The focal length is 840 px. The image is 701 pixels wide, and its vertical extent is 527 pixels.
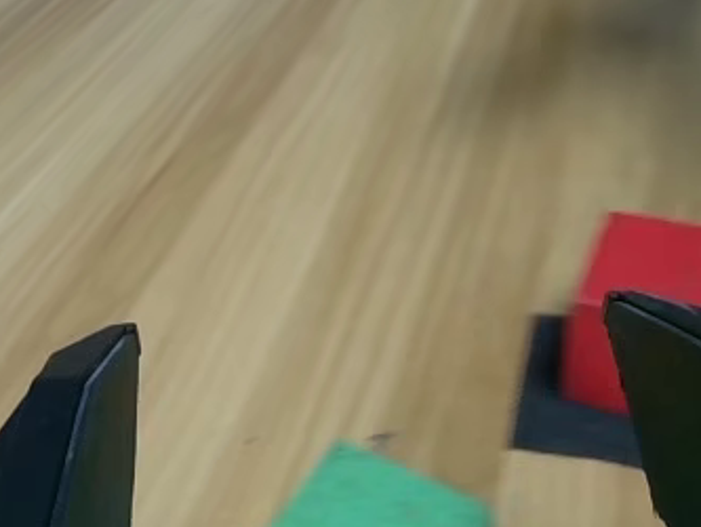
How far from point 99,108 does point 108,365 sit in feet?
1.10

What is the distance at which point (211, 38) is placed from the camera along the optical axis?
1.495ft

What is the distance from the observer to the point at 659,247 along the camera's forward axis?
233 millimetres

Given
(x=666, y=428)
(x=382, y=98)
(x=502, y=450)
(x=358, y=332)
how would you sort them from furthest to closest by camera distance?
1. (x=382, y=98)
2. (x=358, y=332)
3. (x=502, y=450)
4. (x=666, y=428)

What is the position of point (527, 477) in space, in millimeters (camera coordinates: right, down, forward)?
(48, 58, 227)

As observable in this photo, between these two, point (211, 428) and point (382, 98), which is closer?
point (211, 428)

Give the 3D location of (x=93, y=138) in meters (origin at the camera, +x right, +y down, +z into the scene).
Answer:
(-0.123, -0.060, 0.389)

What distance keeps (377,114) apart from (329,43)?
7.9 cm

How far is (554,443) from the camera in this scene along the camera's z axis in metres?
0.23

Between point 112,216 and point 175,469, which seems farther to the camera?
point 112,216

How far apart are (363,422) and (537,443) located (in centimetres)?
5.0

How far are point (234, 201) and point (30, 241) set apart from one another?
0.09 m

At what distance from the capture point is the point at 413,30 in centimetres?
43.5

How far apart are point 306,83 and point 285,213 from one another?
0.338 feet

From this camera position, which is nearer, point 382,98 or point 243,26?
point 382,98

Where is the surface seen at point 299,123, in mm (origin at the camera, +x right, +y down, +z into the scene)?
(-23, -63, 380)

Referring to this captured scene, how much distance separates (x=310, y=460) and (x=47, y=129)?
246 millimetres

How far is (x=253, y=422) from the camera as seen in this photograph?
24.9cm

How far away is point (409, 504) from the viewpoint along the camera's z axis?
0.18 m

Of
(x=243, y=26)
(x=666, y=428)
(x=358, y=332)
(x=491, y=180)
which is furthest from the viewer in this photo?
(x=243, y=26)

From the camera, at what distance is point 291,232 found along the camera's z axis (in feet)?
1.04

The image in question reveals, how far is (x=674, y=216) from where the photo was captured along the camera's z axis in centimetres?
30.5

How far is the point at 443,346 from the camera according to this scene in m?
0.27
